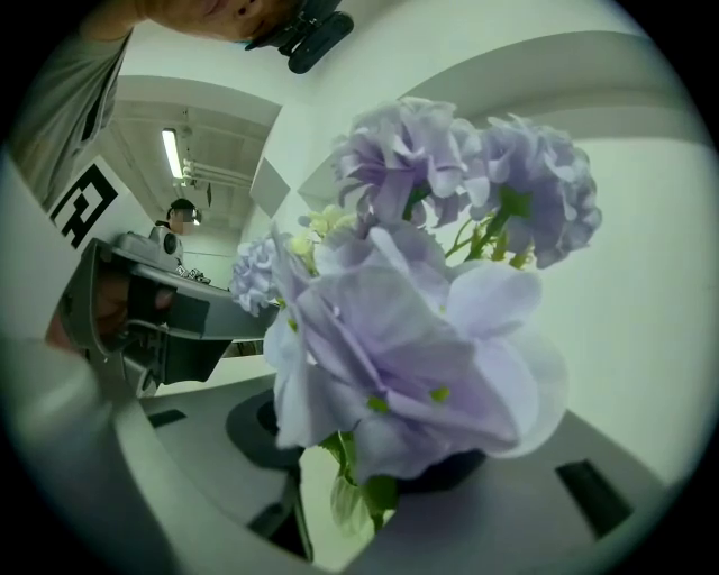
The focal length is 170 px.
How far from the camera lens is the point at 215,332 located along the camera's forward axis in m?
0.074

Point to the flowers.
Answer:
(416,338)

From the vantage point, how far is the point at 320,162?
514 mm
